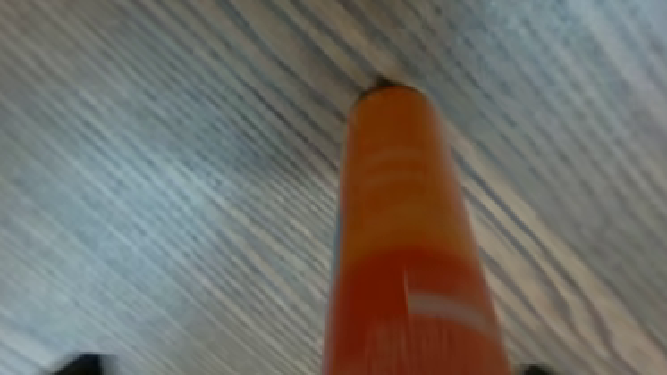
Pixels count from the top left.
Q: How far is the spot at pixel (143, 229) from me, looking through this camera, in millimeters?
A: 184
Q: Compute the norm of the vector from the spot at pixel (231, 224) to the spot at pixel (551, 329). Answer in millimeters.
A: 110
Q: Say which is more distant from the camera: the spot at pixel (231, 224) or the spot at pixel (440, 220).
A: spot at pixel (231, 224)
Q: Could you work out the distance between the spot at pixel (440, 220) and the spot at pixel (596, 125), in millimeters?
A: 76
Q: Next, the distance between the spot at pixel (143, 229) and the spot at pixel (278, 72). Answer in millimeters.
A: 70
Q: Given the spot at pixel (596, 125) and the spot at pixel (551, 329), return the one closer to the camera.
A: spot at pixel (596, 125)
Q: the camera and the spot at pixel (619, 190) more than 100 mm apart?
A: Yes
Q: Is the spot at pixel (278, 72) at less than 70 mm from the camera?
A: No
